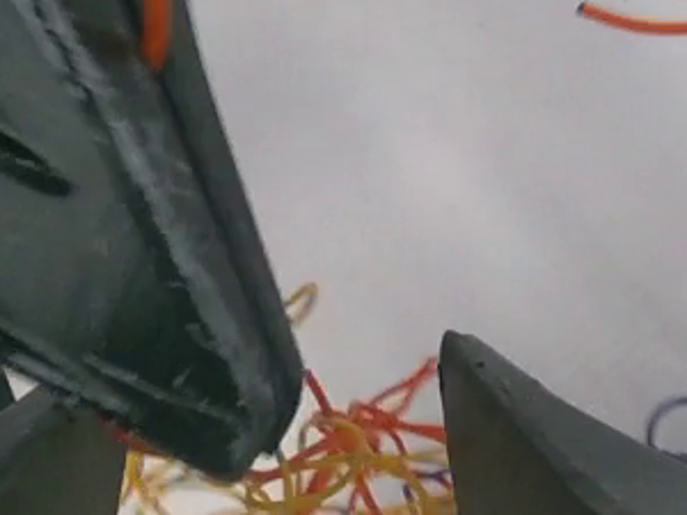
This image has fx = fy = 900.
the spot at (x=294, y=216) z distance from camera ... 32.7 centimetres.
d(the spot at (x=349, y=358), the spot at (x=262, y=374)) ... 20.3 centimetres.
the spot at (x=17, y=216) distance from viewpoint ... 9.2 centimetres.
